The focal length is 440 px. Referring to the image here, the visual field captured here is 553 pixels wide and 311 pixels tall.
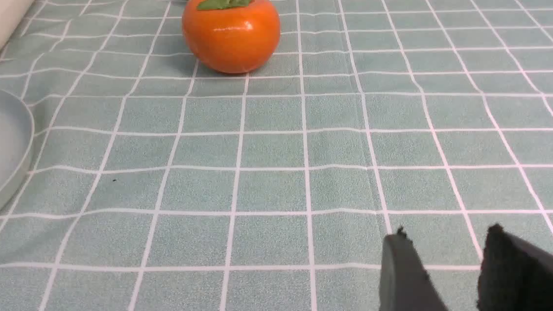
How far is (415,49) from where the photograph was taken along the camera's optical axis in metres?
0.418

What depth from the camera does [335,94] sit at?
370mm

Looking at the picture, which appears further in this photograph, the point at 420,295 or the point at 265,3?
the point at 265,3

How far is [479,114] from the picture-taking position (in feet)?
1.126

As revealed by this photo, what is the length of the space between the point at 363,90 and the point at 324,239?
0.156 m

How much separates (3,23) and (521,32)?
493 mm

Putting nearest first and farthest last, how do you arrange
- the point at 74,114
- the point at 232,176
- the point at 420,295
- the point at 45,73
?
1. the point at 420,295
2. the point at 232,176
3. the point at 74,114
4. the point at 45,73

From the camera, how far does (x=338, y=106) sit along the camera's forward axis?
1.175ft

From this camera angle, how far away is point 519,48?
411 millimetres

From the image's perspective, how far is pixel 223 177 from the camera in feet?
0.995

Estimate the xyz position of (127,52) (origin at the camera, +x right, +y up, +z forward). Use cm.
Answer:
(-14.5, 10.0, 43.2)

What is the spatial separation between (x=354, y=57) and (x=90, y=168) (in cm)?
24.7

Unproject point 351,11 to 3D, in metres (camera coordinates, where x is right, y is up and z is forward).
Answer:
(0.081, 0.154, 0.479)

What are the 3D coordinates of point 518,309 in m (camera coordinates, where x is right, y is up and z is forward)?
(0.049, -0.031, 0.091)

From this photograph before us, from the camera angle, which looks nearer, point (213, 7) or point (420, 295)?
point (420, 295)

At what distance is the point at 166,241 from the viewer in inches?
10.46

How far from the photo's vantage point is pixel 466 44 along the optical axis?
1.377 ft

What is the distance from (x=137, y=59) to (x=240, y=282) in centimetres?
26.5

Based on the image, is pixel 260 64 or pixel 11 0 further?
pixel 11 0

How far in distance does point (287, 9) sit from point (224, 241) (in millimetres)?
314

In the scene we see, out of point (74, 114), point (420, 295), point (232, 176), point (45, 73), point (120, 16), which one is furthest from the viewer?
point (120, 16)

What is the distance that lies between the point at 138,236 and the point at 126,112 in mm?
128

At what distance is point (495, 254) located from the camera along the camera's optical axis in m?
0.102
